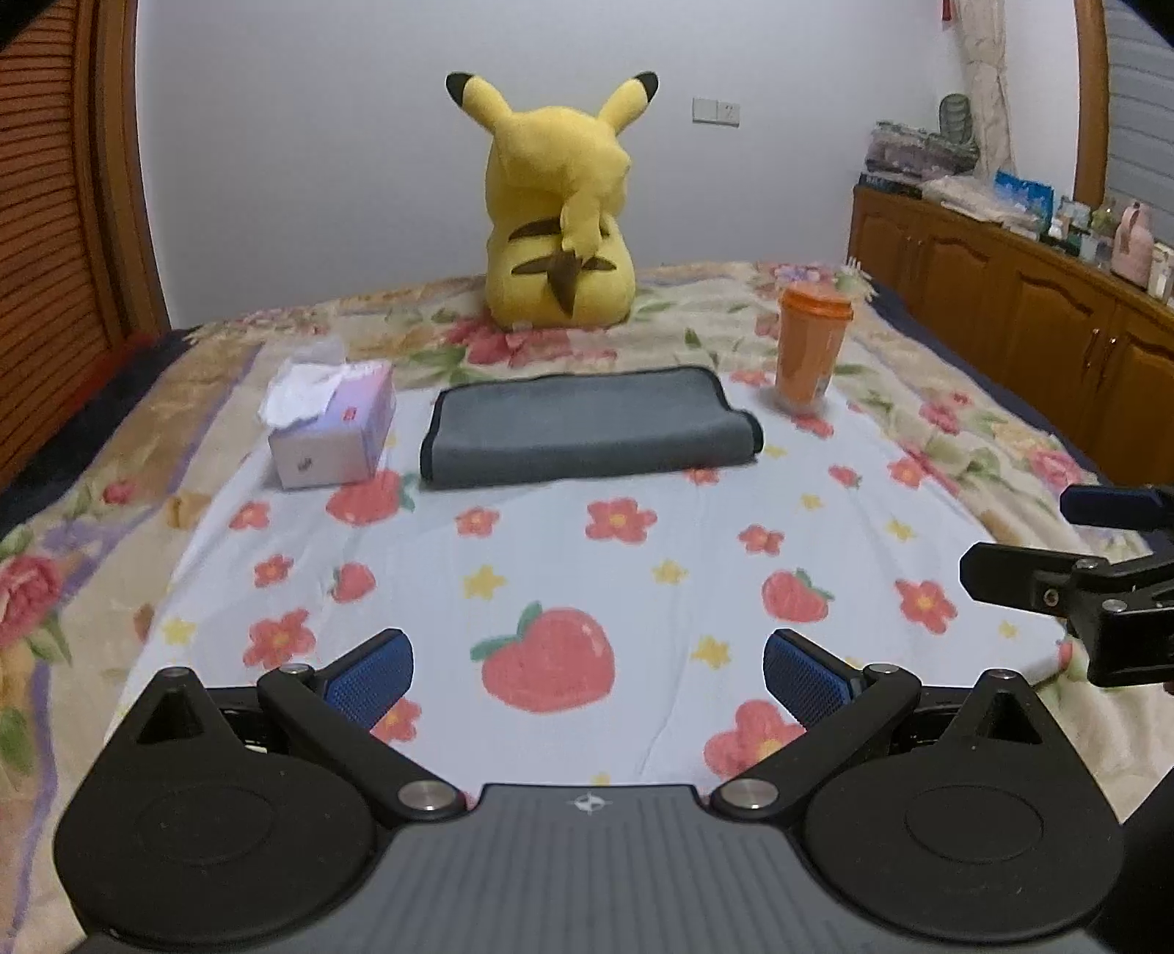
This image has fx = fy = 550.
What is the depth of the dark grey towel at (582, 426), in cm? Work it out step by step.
Actual span ≈ 29.9 cm
Edges: (423, 440), (749, 412)
Span in the image = √((749 − 423)² + (440 − 412)²) = 327 px
Depth = focal length × actual span / span in the image = 550 × 29.9 / 327 = 50.3 cm
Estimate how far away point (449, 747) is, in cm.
26.1
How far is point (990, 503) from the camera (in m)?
0.462
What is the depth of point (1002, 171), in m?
1.163
